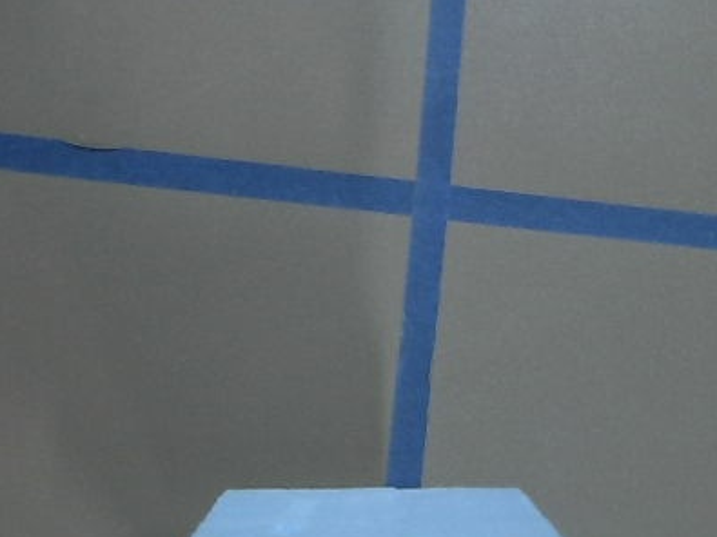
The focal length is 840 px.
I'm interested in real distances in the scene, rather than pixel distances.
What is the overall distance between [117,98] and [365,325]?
0.301 ft

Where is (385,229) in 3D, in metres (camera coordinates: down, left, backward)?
(-0.011, -0.007, -0.233)

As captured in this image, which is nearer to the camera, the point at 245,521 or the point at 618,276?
the point at 245,521

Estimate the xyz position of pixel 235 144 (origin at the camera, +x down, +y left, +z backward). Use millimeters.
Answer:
(-34, 34, -229)

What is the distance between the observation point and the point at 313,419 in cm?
22.9

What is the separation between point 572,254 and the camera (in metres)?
0.24

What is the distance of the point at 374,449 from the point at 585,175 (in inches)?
3.80

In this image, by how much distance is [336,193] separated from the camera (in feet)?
0.76

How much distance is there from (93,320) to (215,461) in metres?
0.05

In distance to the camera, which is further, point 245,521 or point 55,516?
point 55,516

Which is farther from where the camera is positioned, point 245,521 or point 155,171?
point 155,171

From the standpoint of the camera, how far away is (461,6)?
9.36 inches

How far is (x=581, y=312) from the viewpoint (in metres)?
0.24

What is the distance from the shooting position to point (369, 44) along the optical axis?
23.4 cm

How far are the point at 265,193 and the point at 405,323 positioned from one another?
5.3cm

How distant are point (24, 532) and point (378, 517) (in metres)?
0.12

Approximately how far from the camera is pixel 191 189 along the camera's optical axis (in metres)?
0.23

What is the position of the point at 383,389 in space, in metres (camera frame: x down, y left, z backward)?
(0.033, -0.007, -0.232)

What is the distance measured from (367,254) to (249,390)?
0.161ft

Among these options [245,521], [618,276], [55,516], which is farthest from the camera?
[618,276]

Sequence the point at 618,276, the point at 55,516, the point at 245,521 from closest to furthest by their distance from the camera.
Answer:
the point at 245,521, the point at 55,516, the point at 618,276

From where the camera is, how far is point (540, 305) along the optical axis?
23.7cm

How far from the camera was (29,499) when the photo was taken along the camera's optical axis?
0.22m
